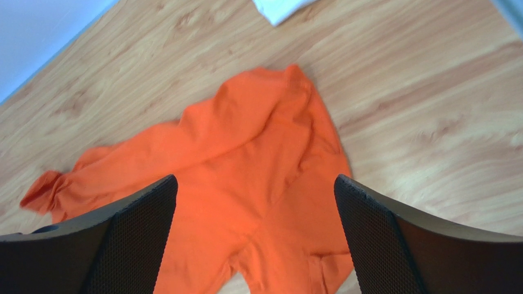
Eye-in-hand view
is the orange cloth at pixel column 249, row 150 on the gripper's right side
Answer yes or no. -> no
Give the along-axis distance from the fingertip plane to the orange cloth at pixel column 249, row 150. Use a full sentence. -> Along the tool axis, the orange cloth at pixel column 249, row 150 sits beyond the tool tip by 157 millimeters.
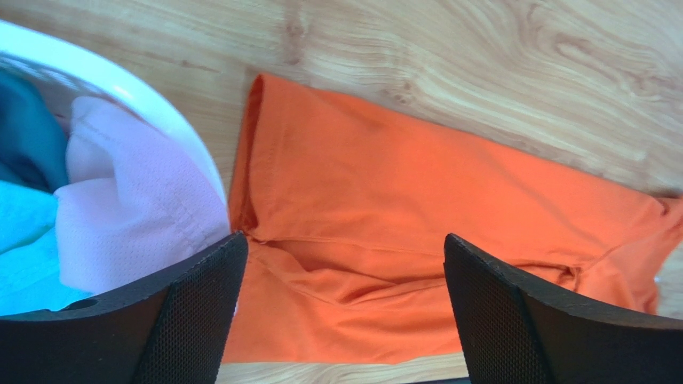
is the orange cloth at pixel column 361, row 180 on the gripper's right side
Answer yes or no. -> yes
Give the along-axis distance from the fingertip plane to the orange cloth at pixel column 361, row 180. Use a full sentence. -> Along the tool axis, the orange cloth at pixel column 361, row 180 sits beyond the tool tip by 102 millimeters.
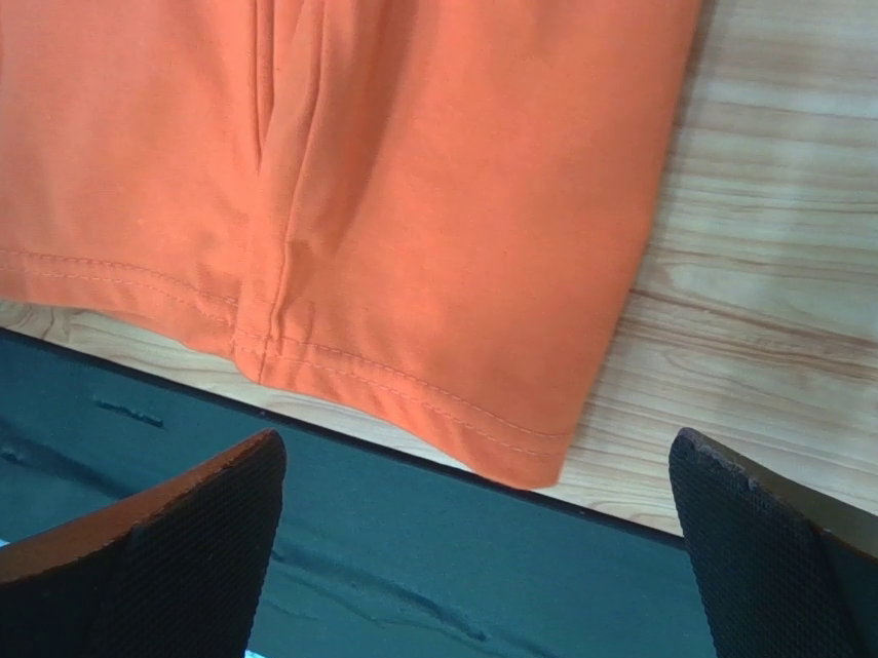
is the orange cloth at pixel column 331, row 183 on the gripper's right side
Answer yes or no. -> no
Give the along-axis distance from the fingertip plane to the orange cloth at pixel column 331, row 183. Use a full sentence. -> Along the tool axis, the orange cloth at pixel column 331, row 183 sits beyond the tool tip by 65 millimeters.
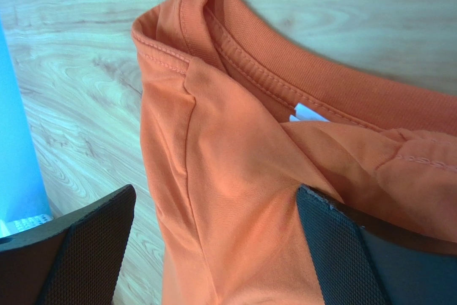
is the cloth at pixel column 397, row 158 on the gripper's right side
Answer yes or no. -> yes
